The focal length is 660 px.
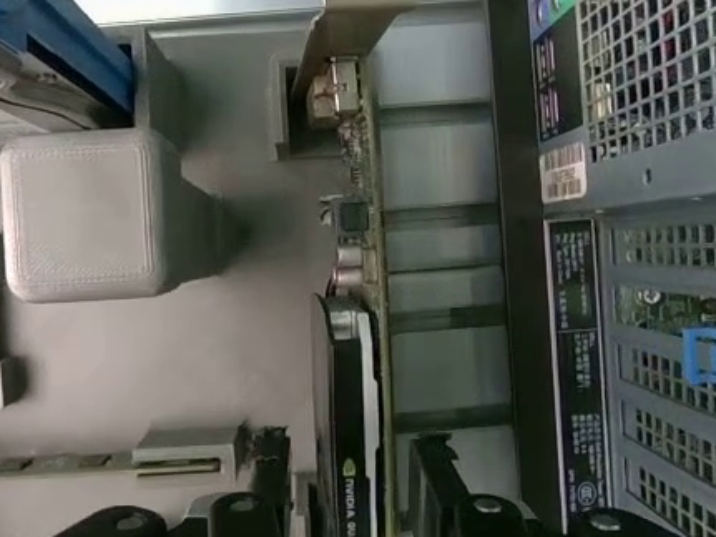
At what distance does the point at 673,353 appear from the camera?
203 mm

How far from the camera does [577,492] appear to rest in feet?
0.816

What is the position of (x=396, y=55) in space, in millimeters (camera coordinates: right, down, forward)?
(15, -83, 255)

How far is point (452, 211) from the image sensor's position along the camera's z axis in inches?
10.17

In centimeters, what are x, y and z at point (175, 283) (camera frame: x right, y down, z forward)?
(-3.3, 0.3, 11.6)

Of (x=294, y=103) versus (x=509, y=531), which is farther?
(x=294, y=103)

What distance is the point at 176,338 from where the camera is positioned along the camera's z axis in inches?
9.73

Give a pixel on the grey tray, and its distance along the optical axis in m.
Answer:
(201, 335), 0.248 m

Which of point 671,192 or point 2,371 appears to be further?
point 2,371

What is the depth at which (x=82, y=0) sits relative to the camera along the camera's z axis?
24.6cm

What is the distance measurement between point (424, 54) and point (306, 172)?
0.214ft

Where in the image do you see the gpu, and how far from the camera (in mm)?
(353,353), 175 mm

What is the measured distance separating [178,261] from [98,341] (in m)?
0.148

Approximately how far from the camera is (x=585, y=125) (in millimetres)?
205

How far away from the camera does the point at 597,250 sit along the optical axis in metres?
0.248

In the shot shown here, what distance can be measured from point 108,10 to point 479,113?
15.0 cm

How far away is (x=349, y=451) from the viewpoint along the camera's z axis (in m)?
0.176

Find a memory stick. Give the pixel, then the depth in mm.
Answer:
(35, 466), 228 mm

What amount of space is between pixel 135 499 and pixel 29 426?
0.163ft
